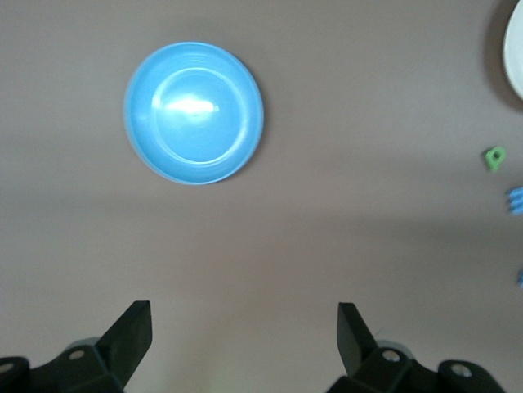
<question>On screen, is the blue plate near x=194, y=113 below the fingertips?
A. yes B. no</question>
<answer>B</answer>
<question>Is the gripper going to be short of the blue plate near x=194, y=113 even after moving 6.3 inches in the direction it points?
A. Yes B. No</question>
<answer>A</answer>
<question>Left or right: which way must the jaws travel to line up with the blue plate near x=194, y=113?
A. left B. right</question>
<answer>A</answer>
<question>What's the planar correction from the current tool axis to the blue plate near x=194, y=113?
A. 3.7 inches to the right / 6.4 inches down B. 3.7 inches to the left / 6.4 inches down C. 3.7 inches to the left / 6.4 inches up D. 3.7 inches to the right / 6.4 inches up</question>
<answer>C</answer>
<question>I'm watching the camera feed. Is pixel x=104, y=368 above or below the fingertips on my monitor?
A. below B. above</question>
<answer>A</answer>
